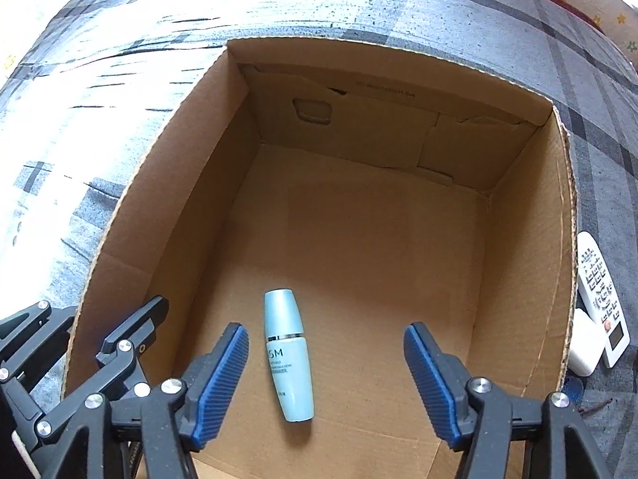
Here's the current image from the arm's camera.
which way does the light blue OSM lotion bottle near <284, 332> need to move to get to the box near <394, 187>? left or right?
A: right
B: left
A

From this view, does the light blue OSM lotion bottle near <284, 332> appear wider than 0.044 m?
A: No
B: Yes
A

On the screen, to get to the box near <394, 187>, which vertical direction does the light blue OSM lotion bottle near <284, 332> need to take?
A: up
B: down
A

